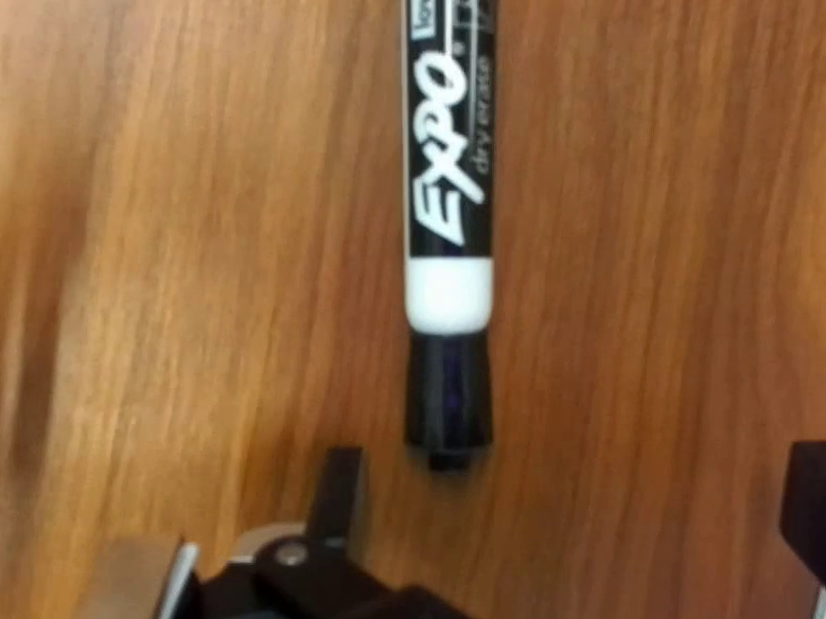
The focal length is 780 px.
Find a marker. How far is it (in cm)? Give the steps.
Position in the image: (464, 167)
Endpoints: (406, 234), (491, 234)
Size in pixels = 491 − 406 = 85 px
Physical size ≈ 1.6 cm
Depth = focal length × physical size ÷ size in pixels = 780 × 1.6 ÷ 85 = 14.7 cm
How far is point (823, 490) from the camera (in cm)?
14.1
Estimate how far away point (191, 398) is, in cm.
15.0
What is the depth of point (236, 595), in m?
0.111
